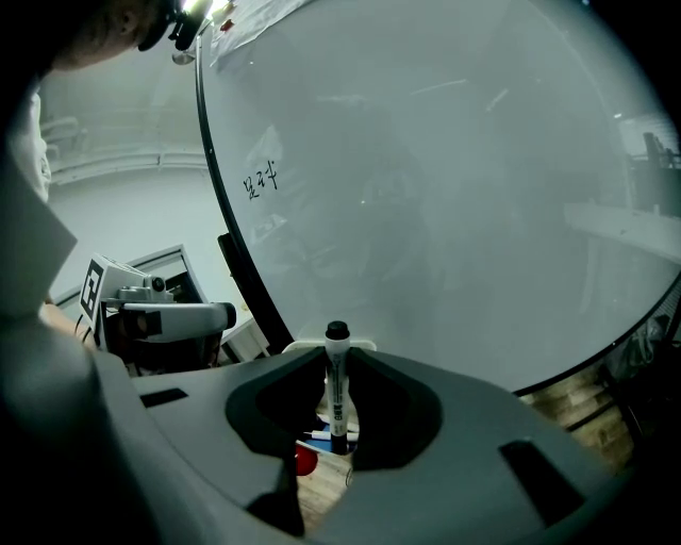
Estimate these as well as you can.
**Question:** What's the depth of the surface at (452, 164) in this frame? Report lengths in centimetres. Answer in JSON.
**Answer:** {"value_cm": 8.3}

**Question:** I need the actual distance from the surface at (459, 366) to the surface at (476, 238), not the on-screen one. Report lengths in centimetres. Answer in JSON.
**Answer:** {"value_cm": 12.8}

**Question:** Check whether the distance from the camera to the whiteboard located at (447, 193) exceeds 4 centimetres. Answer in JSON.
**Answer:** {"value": true}

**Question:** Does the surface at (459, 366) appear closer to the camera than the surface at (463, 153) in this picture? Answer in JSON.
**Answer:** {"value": false}

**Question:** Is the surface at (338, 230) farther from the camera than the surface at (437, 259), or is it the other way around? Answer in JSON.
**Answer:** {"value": "surface at (338, 230)"}

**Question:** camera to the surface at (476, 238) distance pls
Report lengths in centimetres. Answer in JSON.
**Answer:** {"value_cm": 9.3}

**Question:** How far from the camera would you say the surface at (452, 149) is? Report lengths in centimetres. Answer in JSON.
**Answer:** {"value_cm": 7.9}

